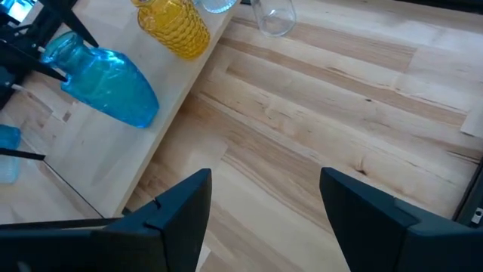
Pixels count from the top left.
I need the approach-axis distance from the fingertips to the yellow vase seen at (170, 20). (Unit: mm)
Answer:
225 millimeters
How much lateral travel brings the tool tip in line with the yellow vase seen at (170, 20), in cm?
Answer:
left: 10 centimeters
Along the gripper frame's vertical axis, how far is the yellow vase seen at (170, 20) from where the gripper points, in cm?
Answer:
up: 8 centimeters
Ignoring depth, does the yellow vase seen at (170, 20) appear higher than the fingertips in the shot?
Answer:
yes
